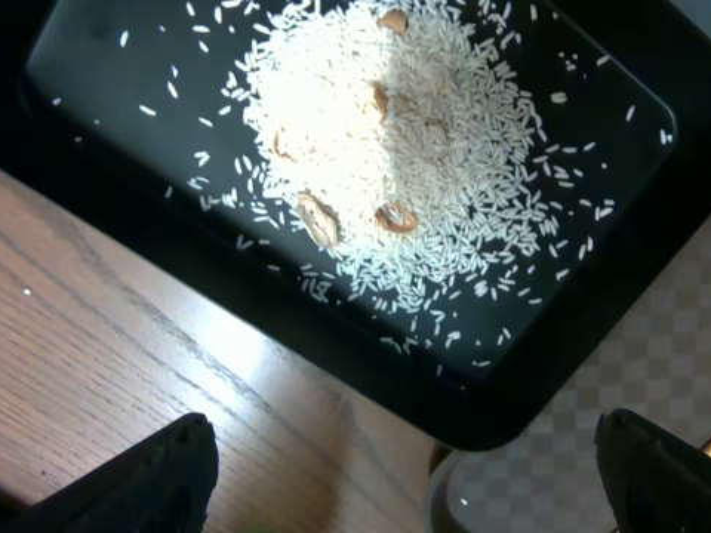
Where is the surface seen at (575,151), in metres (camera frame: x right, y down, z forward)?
(0.099, -0.052, 0.207)

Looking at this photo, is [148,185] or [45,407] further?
[45,407]

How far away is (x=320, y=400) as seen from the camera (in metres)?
0.25

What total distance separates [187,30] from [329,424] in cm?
19.4

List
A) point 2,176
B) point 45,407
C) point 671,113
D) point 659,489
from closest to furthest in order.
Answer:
point 659,489 < point 671,113 < point 2,176 < point 45,407

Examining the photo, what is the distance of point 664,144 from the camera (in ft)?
0.67

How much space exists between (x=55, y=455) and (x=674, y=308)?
327 millimetres

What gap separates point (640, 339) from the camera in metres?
0.23

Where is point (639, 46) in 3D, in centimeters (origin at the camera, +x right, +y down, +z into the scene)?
(11.6, -9.0, 18.5)

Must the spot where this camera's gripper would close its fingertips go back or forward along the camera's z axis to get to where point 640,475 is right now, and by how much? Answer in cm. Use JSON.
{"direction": "back", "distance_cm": 2.5}

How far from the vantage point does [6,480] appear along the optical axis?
272 mm

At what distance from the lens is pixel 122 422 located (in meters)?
0.26

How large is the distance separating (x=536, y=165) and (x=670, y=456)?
167 mm

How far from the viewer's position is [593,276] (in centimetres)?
21.6

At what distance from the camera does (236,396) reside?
252 mm

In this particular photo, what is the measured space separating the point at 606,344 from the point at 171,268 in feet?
0.67

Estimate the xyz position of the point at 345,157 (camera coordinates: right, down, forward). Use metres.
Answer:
(-0.004, -0.048, 0.213)

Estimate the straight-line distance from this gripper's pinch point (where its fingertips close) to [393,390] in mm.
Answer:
123

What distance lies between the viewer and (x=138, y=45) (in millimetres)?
209

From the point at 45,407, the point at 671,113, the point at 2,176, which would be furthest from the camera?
the point at 45,407

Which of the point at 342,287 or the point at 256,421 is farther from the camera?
the point at 256,421

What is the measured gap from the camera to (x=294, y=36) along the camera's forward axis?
0.664 feet

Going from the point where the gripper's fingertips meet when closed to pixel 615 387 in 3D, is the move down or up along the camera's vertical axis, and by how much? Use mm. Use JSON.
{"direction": "down", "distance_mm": 29}

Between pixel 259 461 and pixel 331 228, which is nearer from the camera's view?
pixel 331 228

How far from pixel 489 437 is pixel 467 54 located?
6.54 inches

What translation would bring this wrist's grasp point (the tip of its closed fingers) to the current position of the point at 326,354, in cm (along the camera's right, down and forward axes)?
(-2.1, 0.4, 11.3)

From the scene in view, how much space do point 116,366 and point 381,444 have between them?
14.0 cm
